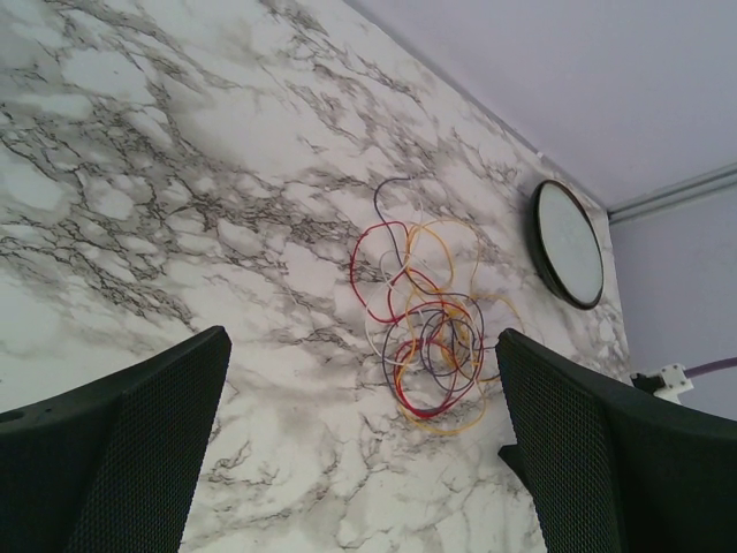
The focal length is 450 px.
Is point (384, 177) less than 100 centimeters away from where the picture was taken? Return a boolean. True
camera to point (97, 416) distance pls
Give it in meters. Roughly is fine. 0.08 meters
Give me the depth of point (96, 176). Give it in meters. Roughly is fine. 0.30 meters
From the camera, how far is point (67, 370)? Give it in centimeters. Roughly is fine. 26 centimeters
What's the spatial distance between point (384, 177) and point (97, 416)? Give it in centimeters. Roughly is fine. 43 centimeters
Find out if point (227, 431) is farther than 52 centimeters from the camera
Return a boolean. False
